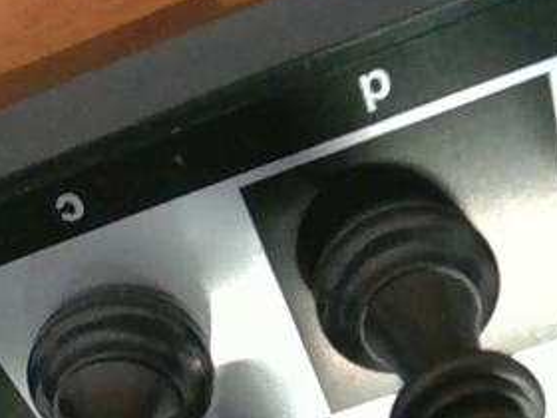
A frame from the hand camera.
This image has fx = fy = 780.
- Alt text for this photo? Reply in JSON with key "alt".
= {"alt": "Close-up of black chess pieces on a board with lettered edges"}
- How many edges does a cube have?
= Twelve
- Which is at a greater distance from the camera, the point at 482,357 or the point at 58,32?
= point at 58,32
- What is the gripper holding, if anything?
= No gripper or grasp visible
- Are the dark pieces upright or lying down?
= Upright
